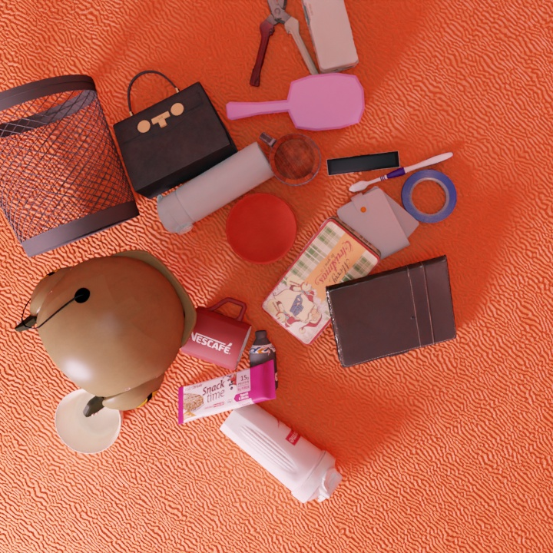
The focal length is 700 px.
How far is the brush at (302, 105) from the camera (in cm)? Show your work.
Edges: (225, 108), (364, 99)
Real size parallel to the image plane ≈ 23.3 cm
Size in pixels = sqrt((364 - 225)^2 + (108 - 99)^2) = 139 px
Distance = focal length * real size / size in pixels = 700 * 23.3 / 139 = 117.3 cm
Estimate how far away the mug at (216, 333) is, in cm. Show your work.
Edges: (231, 298), (206, 362)
Real size parallel to the image plane ≈ 11.8 cm
Size in pixels = sqrt((231 - 206)^2 + (362 - 298)^2) = 69 px
Distance = focal length * real size / size in pixels = 700 * 11.8 / 69 = 119.7 cm
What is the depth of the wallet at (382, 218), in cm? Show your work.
Edges: (352, 196), (406, 246)
Real size parallel to the image plane ≈ 12.6 cm
Size in pixels = sqrt((406 - 352)^2 + (246 - 196)^2) = 74 px
Distance = focal length * real size / size in pixels = 700 * 12.6 / 74 = 119.2 cm
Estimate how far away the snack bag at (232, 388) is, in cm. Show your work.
Edges: (178, 405), (276, 378)
Real size parallel to the image plane ≈ 17.3 cm
Size in pixels = sqrt((276 - 178)^2 + (405 - 378)^2) = 102 px
Distance = focal length * real size / size in pixels = 700 * 17.3 / 102 = 118.7 cm
